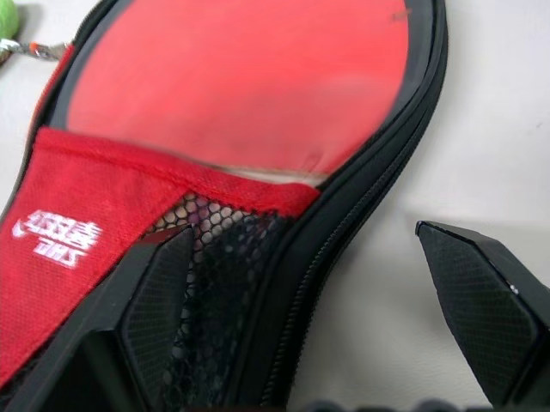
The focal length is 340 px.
1. Checking: how far is the spot at column 415, row 342 from the spot at column 146, row 272 (cm)?
7.8 centimeters
2. Checking: how far is the case seen at column 361, row 215 from the spot at column 384, row 360 (cm)?
4.3 centimeters
3. Checking: how far is the spot at column 210, row 291 from the spot at column 530, row 220 (cm)?
10.0 centimeters
4. Checking: how far is the spot at column 313, row 193 from the spot at column 186, row 316 (cm)?
5.1 centimeters
5. If I'm looking through this camera, how far away is the case seen at column 361, row 215 (cm)?
10.7 centimeters
6. depth from camera for the spot at column 313, row 193
[cm]
10.3 centimeters
7. Which is further into the scene, the spot at column 146, row 272 or the spot at column 415, row 342?
The spot at column 415, row 342
8. Tell me the distance from the viewpoint to the spot at column 530, row 220. [cm]
10.3 centimeters
